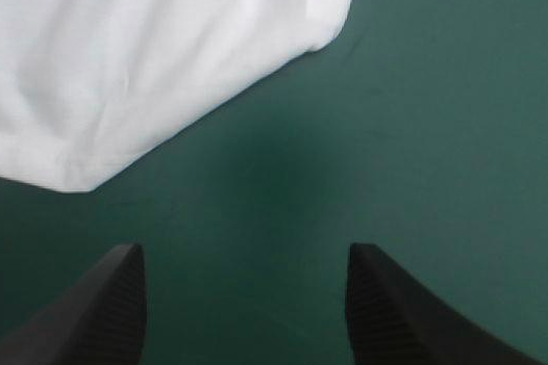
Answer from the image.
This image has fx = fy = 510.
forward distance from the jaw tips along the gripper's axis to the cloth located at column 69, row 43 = 161 mm
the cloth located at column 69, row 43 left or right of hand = left
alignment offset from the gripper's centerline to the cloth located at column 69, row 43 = left by 87 mm and up by 30 mm
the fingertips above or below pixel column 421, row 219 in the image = below
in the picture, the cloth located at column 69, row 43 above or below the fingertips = above
